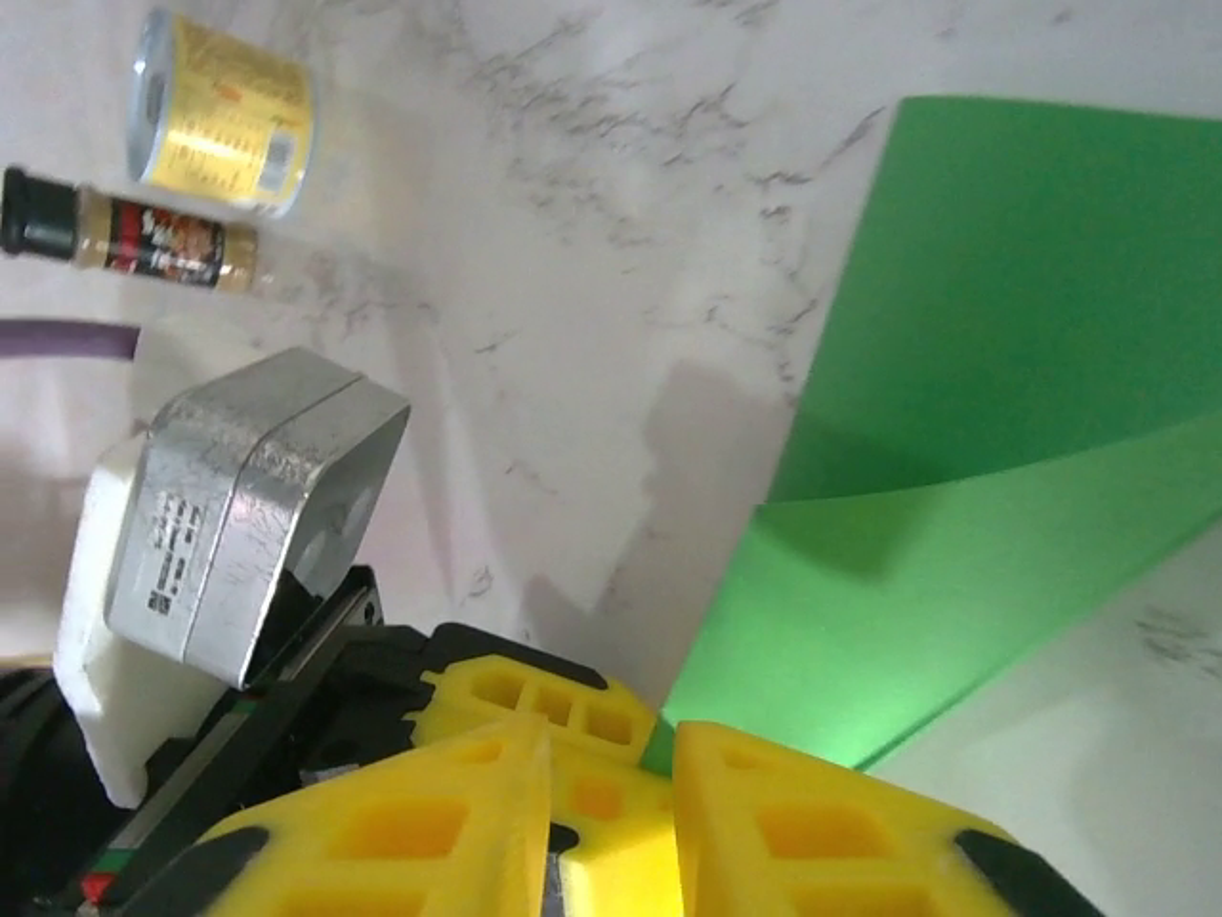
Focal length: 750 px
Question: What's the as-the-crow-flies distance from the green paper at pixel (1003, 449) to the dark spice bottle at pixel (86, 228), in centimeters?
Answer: 40.1 cm

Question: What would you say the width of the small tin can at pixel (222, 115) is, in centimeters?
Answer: 8.5 cm

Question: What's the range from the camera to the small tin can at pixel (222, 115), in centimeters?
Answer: 32.2 cm

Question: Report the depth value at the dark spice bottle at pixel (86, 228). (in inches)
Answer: 13.8 in

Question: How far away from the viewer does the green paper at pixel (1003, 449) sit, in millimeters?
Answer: 113 mm

